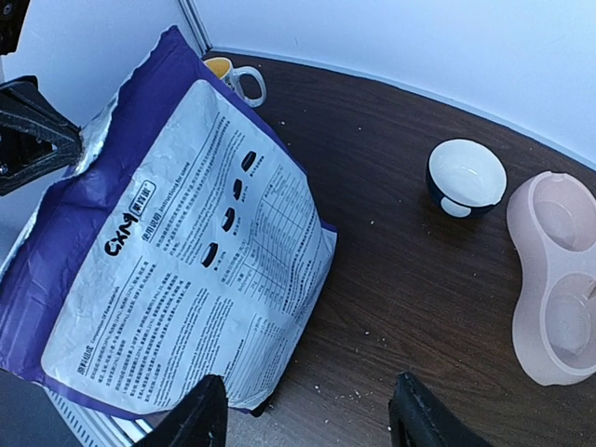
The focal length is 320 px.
Q: Estimate the distance from the fingertips to the bag at pixel (170,264). Tell me briefly.
A: About 14.0 centimeters from the bag at pixel (170,264).
Q: gripper to the small bowl at pixel (467,177): go left or go right? Tell me briefly.
A: Right, as far as I can tell.
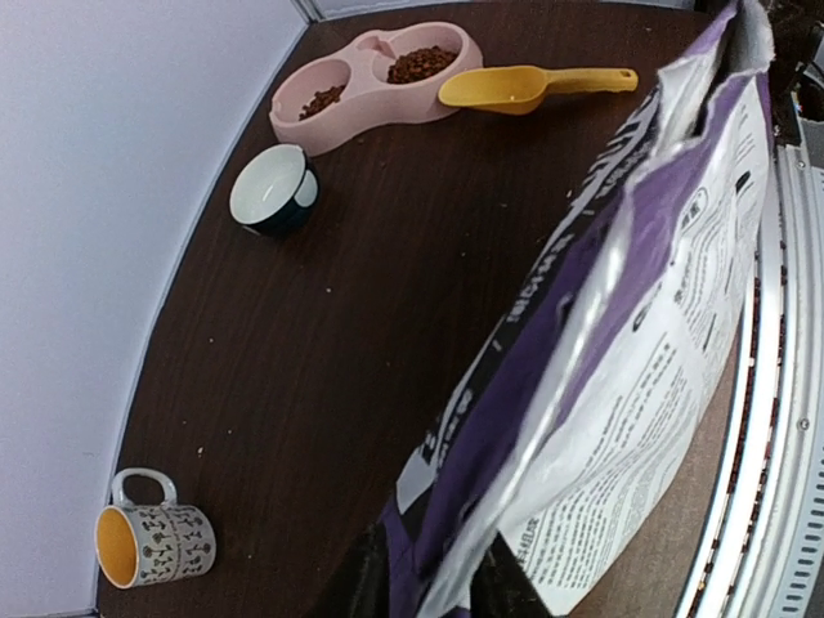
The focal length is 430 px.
Q: Estimate the distance from the fingertips to the mug at pixel (149,543). Tell me briefly.
A: About 39.5 centimeters from the mug at pixel (149,543).
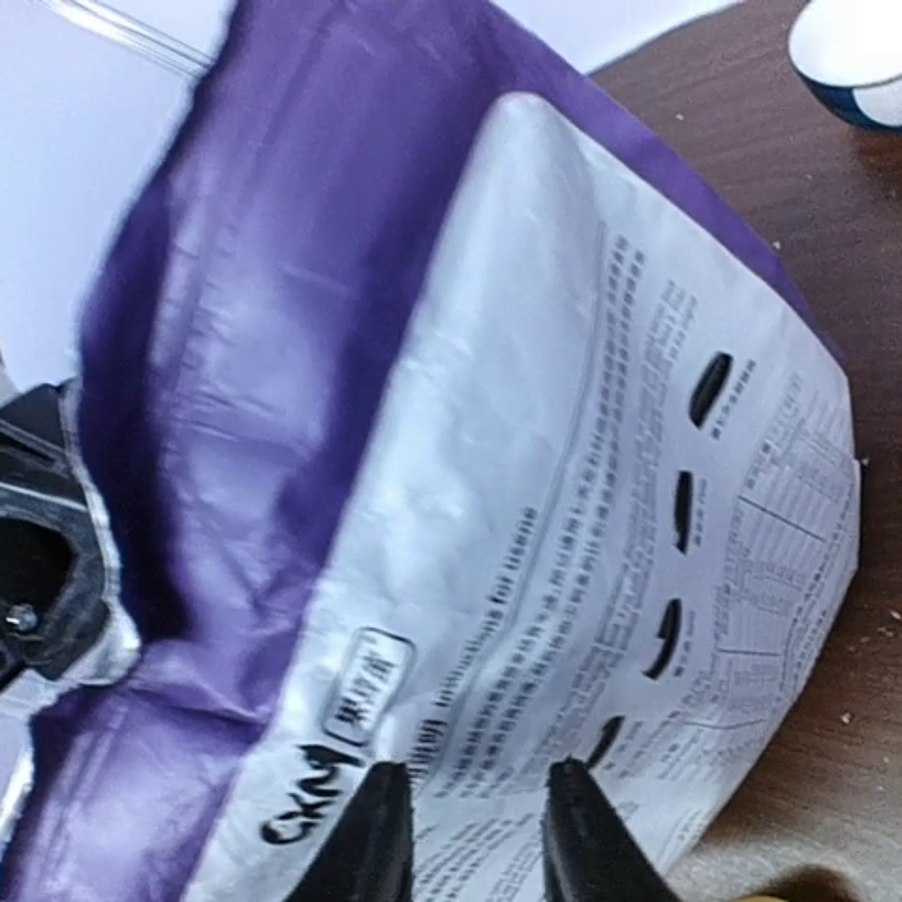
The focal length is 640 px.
Q: Estimate the distance from the fingertips to the small bowl at pixel (886,64). Tell me briefly.
A: About 37.6 centimeters from the small bowl at pixel (886,64).
